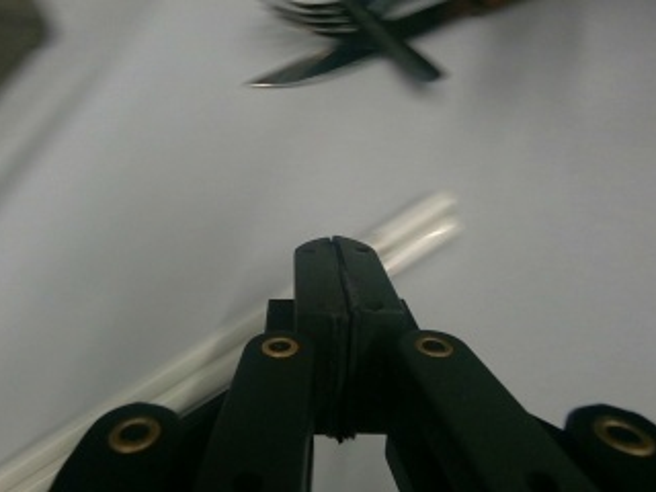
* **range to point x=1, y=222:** 0.134m
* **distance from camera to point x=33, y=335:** 0.120m
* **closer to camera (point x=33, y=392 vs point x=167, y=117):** point x=33, y=392
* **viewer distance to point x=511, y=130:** 0.174m
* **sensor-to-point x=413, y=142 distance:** 0.166m
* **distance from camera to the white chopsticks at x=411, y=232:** 0.149m
